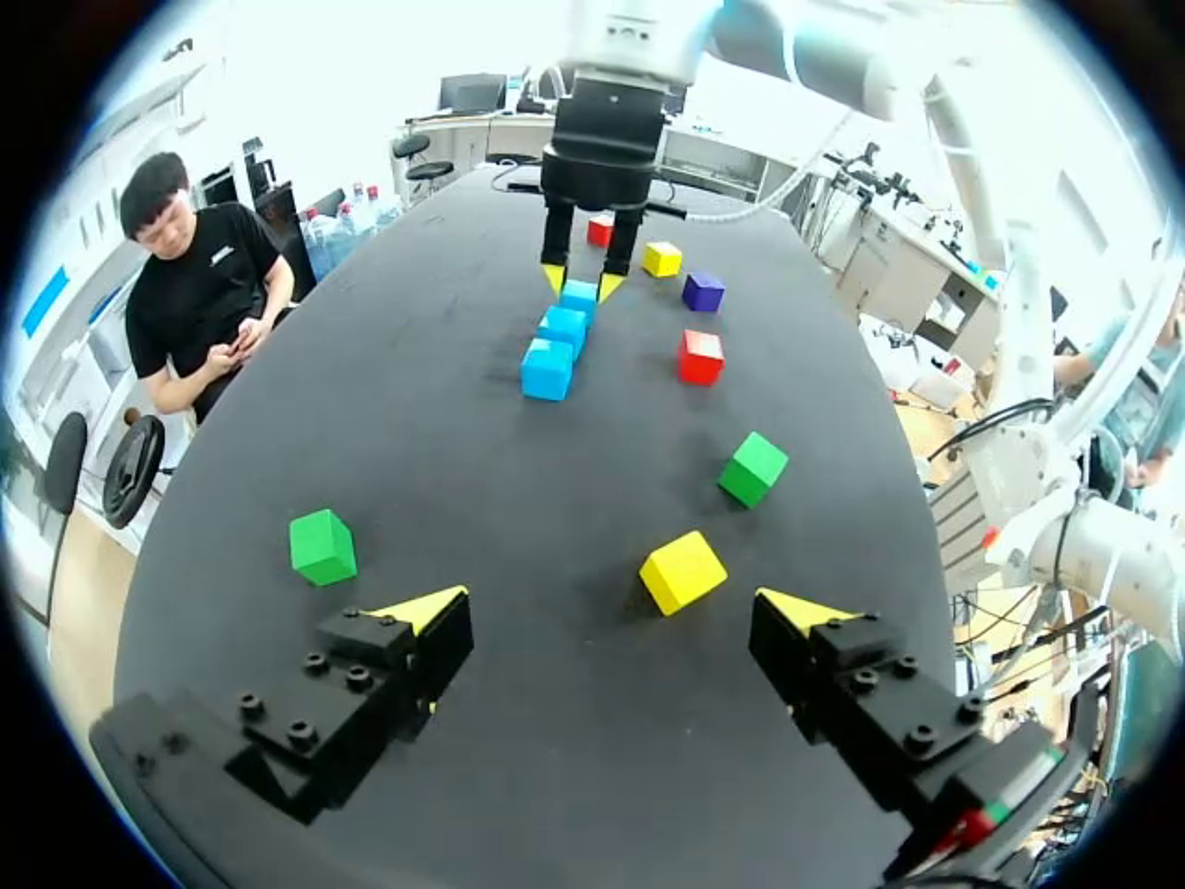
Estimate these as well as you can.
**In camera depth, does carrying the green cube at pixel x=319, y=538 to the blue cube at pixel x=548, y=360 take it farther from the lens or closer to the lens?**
Farther

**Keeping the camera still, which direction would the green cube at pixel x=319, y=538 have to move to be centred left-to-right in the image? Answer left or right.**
Right

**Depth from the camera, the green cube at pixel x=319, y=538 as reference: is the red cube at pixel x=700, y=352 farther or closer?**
Farther

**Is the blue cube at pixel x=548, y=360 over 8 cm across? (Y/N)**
N

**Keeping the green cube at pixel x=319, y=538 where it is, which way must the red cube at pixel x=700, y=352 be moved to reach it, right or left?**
Left

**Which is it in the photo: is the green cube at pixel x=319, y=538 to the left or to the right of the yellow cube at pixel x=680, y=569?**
Left

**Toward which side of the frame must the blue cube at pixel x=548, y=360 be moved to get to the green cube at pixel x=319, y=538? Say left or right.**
Left

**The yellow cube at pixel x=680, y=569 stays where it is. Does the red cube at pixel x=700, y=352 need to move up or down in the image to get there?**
Down

